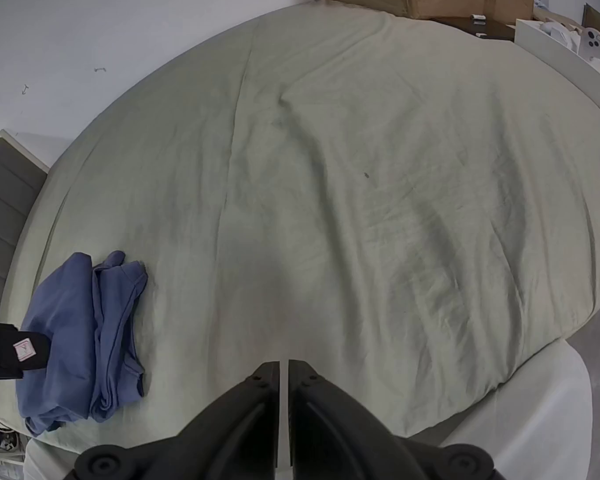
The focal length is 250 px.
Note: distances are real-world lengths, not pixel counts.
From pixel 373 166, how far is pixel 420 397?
17.6 cm

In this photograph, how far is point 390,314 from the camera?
0.146 metres

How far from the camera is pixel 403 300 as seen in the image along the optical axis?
0.148 m

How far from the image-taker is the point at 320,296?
0.536ft

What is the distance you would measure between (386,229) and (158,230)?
22.2 cm

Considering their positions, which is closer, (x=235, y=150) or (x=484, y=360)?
(x=484, y=360)

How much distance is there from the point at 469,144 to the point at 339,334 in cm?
20.6

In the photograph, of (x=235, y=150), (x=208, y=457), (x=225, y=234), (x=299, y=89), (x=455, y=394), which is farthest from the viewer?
(x=299, y=89)

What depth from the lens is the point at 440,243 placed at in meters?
0.158

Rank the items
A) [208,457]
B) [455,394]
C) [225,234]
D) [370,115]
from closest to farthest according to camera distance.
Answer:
[208,457], [455,394], [225,234], [370,115]

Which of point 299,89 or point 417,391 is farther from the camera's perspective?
point 299,89

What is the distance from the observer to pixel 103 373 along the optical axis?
15.2 cm

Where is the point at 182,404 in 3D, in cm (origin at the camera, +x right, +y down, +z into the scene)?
(-8.9, 12.4, 14.8)

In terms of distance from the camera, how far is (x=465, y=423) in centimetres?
10.3

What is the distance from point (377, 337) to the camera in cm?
14.1

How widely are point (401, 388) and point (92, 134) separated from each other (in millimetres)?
1032

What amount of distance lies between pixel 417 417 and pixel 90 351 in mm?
267

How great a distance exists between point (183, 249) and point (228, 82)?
33.3 cm

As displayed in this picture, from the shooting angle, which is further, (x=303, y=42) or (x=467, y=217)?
(x=303, y=42)

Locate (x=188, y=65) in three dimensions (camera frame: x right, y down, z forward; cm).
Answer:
(-30.8, -51.5, 56.5)

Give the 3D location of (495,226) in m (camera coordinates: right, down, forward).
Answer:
(0.146, -0.013, 0.152)

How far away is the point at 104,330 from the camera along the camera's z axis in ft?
0.552

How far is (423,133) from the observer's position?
8.23 inches
